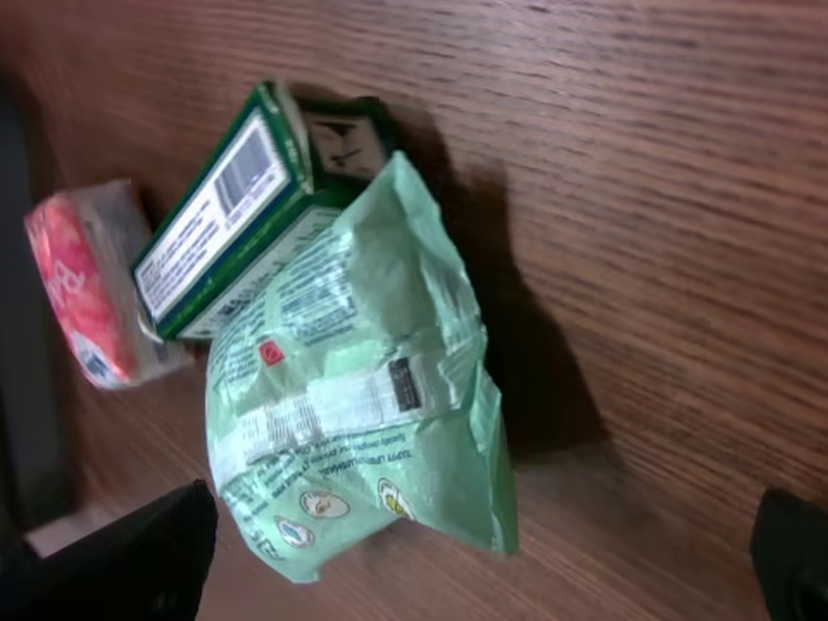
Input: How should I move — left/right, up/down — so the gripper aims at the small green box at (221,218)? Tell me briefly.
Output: Shift it 6.3 cm left and 3.6 cm up.
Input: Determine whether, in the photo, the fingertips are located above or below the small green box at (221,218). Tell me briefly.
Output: In the photo, the fingertips are below the small green box at (221,218).
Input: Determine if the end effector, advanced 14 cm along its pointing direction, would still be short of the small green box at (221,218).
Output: nope
